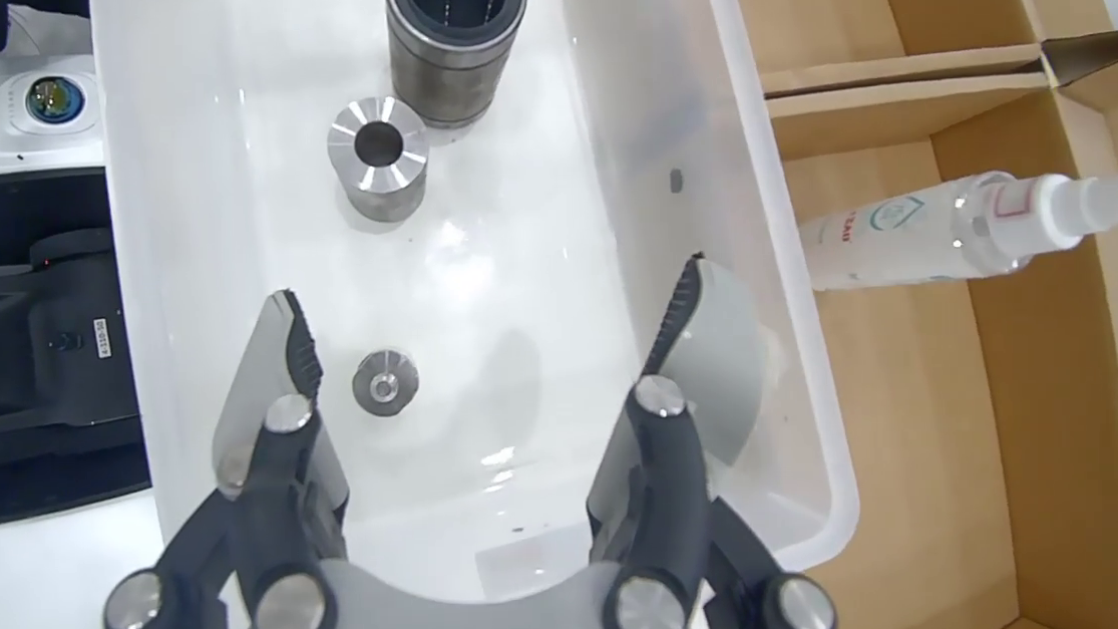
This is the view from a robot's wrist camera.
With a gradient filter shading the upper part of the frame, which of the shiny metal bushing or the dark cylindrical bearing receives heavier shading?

The dark cylindrical bearing

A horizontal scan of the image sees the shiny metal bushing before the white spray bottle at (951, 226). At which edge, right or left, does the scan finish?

Right

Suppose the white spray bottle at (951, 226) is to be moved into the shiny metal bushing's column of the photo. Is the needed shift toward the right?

No

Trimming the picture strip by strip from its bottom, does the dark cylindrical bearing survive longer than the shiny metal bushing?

Yes

